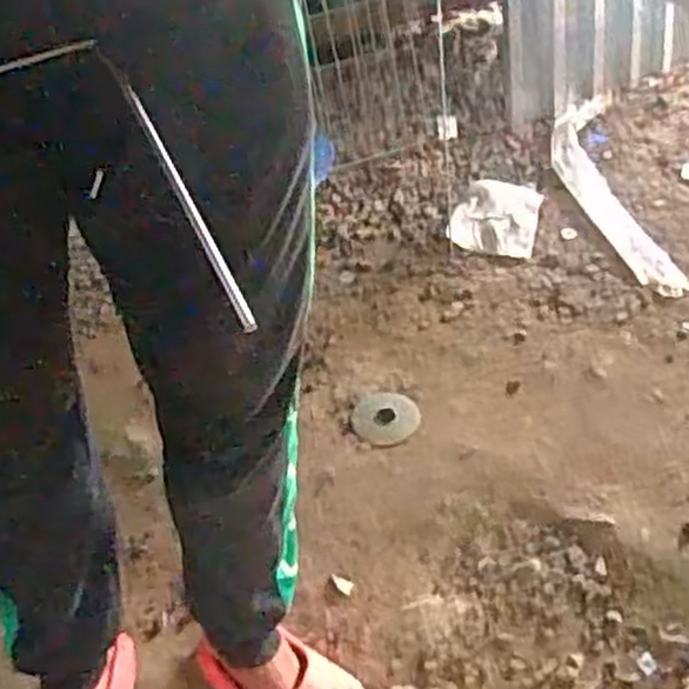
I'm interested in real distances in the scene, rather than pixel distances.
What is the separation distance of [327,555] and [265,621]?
0.202 m

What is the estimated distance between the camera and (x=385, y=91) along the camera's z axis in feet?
5.751

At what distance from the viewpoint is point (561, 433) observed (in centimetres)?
119.6

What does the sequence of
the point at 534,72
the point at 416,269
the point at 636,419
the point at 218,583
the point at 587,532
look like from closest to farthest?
the point at 218,583, the point at 587,532, the point at 636,419, the point at 416,269, the point at 534,72

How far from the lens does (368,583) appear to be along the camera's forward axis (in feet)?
3.531

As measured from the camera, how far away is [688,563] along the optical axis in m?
1.058

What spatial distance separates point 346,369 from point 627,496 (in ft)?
1.467

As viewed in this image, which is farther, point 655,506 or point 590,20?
point 590,20

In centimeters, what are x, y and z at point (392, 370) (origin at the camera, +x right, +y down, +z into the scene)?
(7.3, 4.0, 130.8)

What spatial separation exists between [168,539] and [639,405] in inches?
26.90

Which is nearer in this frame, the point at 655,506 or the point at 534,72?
the point at 655,506

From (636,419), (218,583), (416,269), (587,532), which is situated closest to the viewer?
(218,583)

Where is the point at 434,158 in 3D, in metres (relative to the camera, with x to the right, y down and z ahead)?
(0.176, -0.365, 1.660)

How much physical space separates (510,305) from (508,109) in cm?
52.2

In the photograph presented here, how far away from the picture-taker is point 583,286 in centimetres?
139.6

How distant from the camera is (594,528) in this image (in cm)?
109.7

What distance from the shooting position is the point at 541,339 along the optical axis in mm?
1329

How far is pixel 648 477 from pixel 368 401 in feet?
1.318

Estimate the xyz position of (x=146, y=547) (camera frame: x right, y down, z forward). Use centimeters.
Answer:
(-26.1, 26.6, 114.7)

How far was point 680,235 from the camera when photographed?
147.1 centimetres

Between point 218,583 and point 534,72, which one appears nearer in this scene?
point 218,583

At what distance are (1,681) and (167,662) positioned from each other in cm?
18.8

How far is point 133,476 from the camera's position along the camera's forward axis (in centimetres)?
119.8
